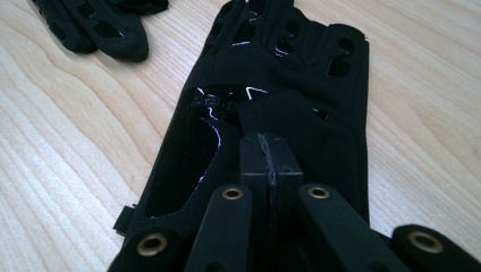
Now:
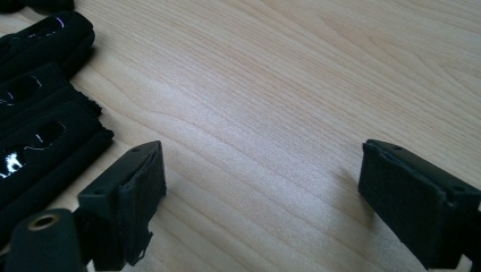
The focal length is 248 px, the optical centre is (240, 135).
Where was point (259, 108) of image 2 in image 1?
hidden
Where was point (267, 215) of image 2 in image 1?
out of view
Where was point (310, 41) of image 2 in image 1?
[400, 142]
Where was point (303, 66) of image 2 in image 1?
[390, 177]
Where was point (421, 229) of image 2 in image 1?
on the gripper
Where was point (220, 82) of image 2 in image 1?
hidden
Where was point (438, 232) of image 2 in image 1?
on the gripper
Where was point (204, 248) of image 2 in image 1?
out of view
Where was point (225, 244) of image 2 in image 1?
out of view
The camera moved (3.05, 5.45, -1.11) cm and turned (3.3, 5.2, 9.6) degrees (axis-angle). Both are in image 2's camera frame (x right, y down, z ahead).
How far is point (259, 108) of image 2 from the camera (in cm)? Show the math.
Match in image 1: hidden, so can't triangulate
Depth ≈ 12.3 cm
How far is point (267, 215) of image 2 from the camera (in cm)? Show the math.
Match in image 1: out of view, so can't triangulate
Depth ≈ 9.9 cm
